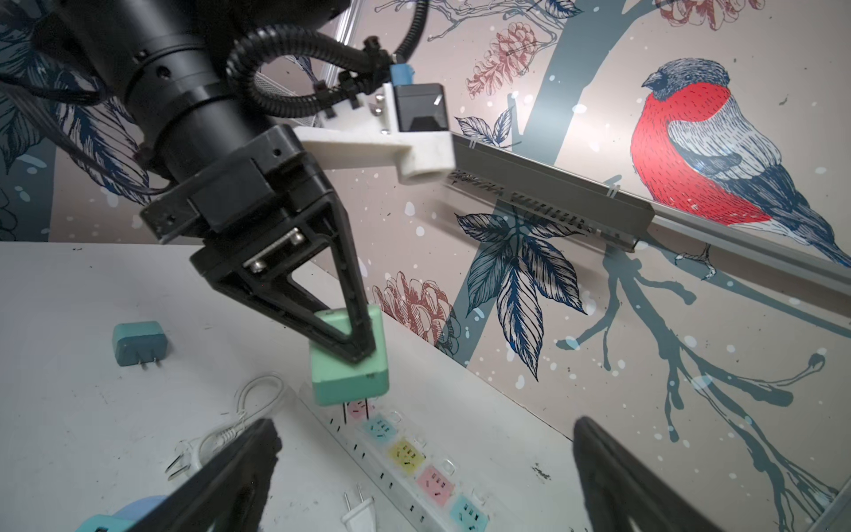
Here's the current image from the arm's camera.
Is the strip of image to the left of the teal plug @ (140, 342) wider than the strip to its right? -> no
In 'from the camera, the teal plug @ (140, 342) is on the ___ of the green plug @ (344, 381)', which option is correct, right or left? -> left
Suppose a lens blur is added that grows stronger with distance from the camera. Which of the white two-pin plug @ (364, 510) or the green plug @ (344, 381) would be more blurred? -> the white two-pin plug
